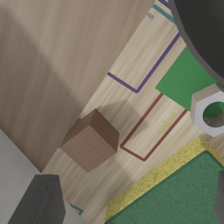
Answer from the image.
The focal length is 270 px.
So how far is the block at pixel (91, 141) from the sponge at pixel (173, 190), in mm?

Around 75 millimeters.

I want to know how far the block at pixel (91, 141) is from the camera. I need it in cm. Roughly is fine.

It's 19 centimeters away.

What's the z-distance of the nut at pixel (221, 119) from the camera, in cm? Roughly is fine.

Looks like 20 centimeters.

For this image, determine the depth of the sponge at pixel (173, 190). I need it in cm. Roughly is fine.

About 21 centimeters.

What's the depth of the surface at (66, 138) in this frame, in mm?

205 millimeters.

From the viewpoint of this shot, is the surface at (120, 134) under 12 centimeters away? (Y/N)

N.

